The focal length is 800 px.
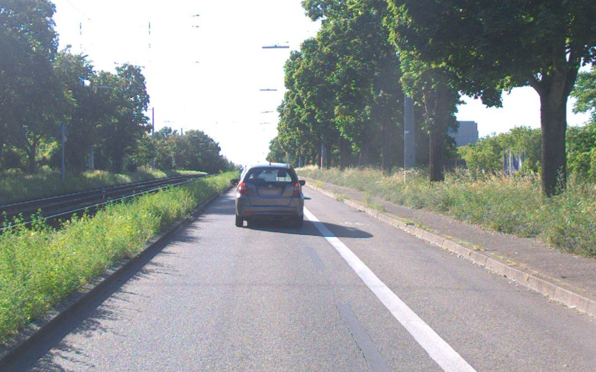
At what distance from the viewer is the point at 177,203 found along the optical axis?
19.5 metres

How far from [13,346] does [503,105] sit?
87.6 ft

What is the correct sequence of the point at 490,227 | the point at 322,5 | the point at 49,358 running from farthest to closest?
the point at 322,5, the point at 490,227, the point at 49,358

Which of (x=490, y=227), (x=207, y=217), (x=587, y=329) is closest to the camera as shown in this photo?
(x=587, y=329)

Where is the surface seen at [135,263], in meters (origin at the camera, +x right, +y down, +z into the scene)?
(-2.36, 1.06, 11.53)

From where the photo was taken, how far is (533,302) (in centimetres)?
930

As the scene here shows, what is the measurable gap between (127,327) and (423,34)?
12.5 m

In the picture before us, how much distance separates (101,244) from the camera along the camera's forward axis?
11236mm

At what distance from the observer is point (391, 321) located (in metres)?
7.95

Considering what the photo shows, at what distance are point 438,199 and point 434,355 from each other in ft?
57.2

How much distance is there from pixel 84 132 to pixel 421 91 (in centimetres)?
5195

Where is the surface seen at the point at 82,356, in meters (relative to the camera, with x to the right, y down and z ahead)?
(-1.71, 1.30, 6.33)

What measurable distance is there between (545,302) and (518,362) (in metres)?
3.08

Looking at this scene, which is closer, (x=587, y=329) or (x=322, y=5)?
(x=587, y=329)

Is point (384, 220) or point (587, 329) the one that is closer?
point (587, 329)

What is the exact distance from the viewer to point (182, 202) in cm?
2018

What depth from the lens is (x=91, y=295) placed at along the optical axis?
8.55m

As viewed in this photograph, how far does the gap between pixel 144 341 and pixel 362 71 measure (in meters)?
38.7

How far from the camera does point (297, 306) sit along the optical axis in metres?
8.64

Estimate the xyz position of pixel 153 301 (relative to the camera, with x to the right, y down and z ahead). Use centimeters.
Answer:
(-159, 121, 874)

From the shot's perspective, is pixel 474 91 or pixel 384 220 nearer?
pixel 384 220

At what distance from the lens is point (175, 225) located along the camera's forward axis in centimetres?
1759

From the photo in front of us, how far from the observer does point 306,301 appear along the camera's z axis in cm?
903
